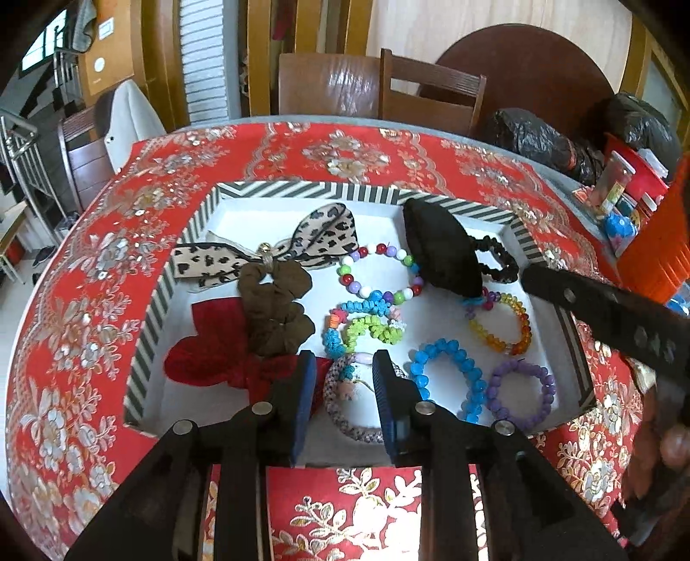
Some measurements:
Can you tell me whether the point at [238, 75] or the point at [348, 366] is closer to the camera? the point at [348, 366]
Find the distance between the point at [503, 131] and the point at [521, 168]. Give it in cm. ~29.9 centimetres
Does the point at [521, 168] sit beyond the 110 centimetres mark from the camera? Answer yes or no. no
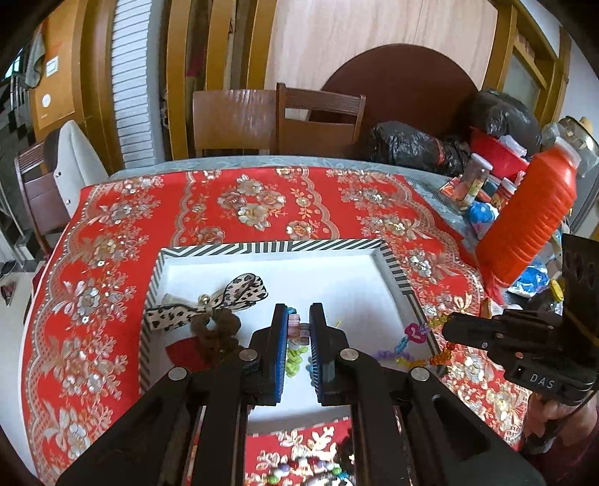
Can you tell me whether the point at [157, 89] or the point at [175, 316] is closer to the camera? the point at [175, 316]
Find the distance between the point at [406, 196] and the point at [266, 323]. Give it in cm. ~48.1 centimetres
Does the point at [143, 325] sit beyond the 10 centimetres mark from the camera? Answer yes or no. yes
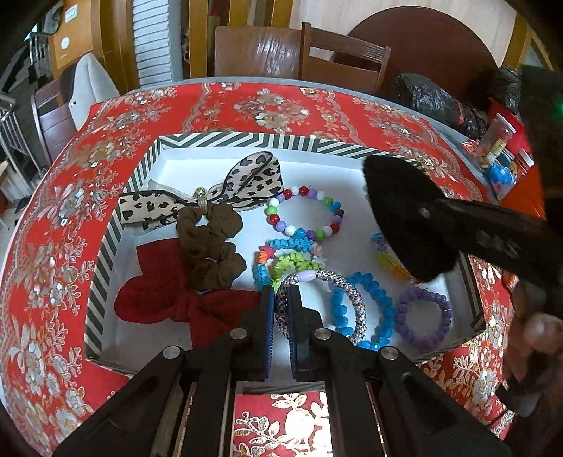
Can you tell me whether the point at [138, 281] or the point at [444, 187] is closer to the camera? the point at [138, 281]
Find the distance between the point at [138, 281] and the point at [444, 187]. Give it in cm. ~42.3 centimetres
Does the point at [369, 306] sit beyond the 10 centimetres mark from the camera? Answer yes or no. yes
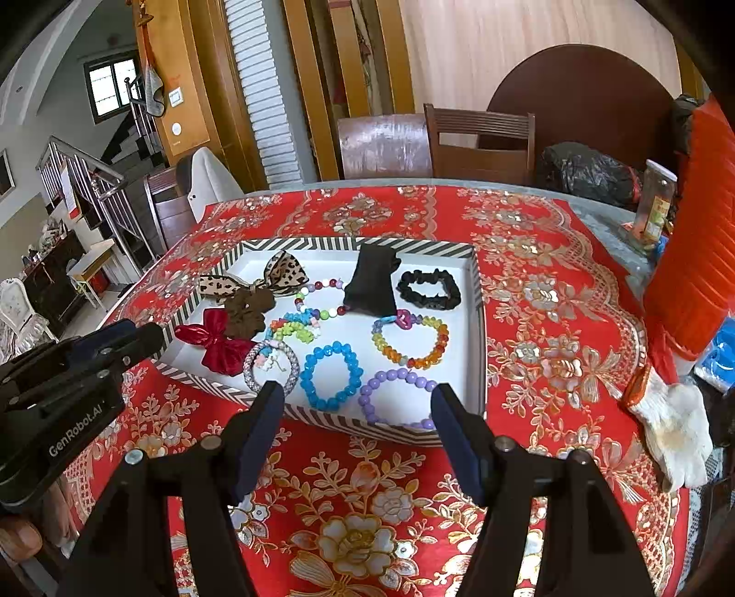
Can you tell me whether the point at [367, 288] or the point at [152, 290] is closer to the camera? the point at [367, 288]
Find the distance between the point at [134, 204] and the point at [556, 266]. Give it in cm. ~260.1 centimetres
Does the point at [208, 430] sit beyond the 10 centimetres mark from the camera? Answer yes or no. yes
